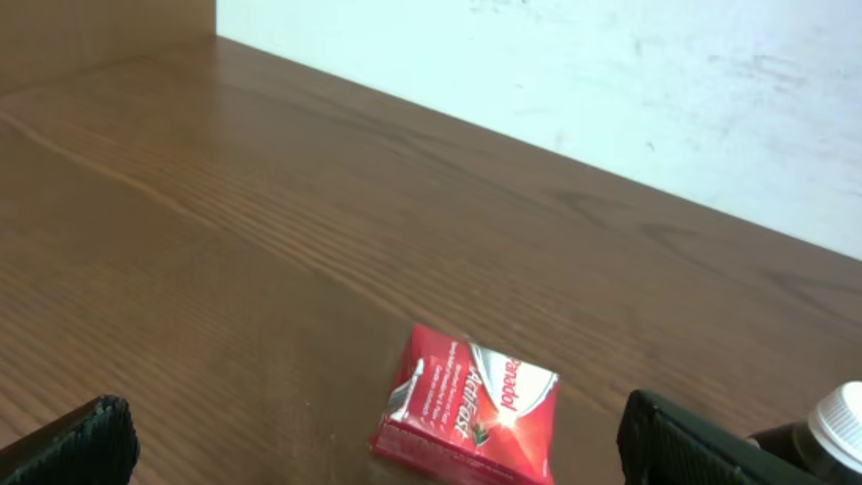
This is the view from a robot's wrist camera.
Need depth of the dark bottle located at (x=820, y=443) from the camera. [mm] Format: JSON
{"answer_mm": 194}

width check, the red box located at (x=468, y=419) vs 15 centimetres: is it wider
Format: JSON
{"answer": false}

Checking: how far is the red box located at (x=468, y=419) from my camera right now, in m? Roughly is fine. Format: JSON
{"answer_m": 0.25}

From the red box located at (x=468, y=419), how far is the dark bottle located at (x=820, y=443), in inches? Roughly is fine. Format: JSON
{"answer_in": 5}

